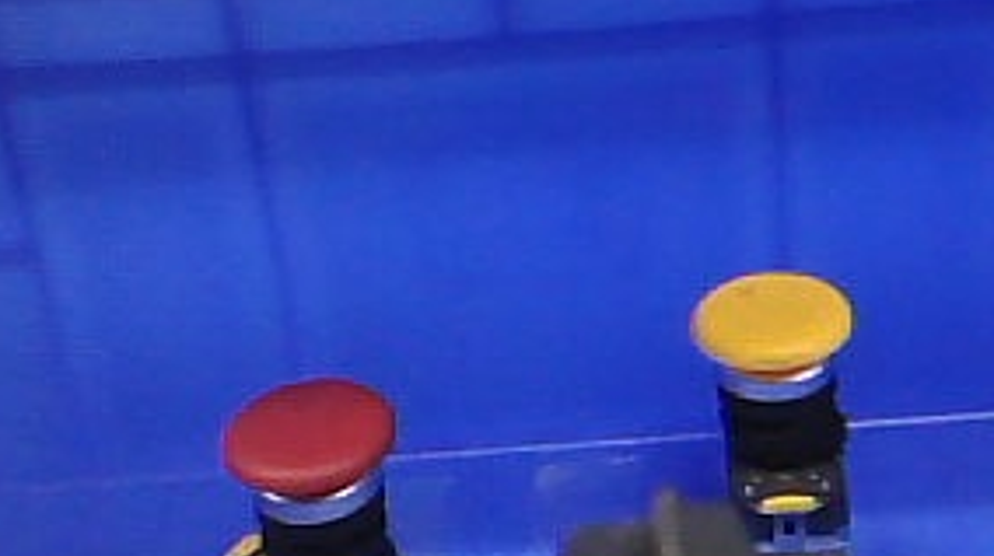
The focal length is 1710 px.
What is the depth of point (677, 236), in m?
0.45
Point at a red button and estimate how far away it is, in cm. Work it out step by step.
Pixel: (302, 442)
Opposite edges: (225, 438), (393, 438)
Apparent size = 393 - 225 = 168 px
Physical size ≈ 3.6 cm
Distance = focal length * physical size / apparent size = 1710 * 3.6 / 168 = 36.6 cm
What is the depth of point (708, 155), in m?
0.44
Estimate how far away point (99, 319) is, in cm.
46.0
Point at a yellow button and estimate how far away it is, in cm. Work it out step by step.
Pixel: (761, 323)
Opposite edges: (694, 325), (852, 325)
Apparent size = 852 - 694 = 158 px
Physical size ≈ 3.6 cm
Distance = focal length * physical size / apparent size = 1710 * 3.6 / 158 = 39.0 cm
